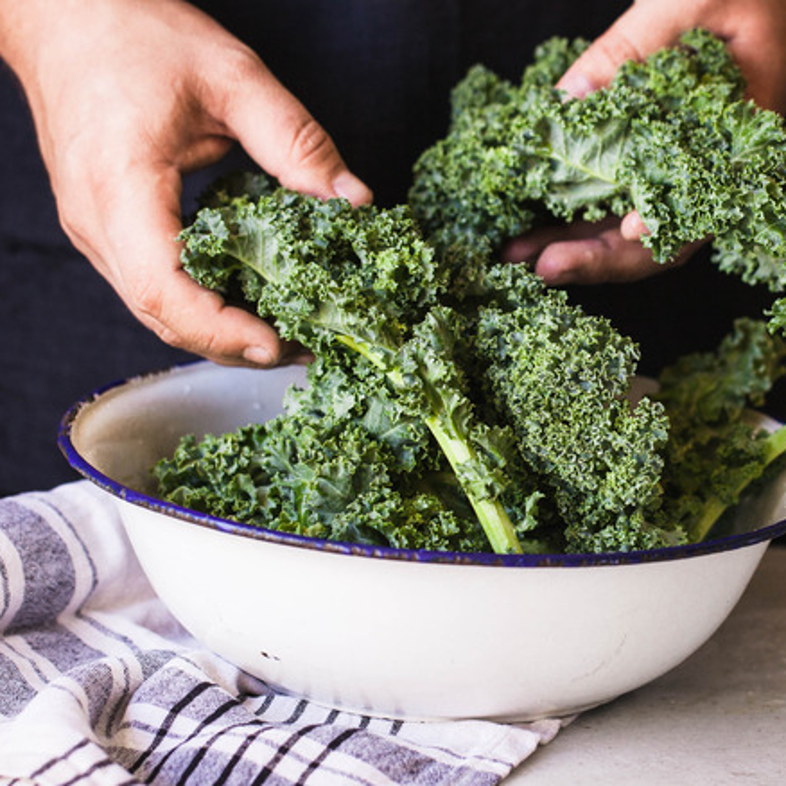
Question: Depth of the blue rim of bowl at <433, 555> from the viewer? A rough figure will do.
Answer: 86 centimetres

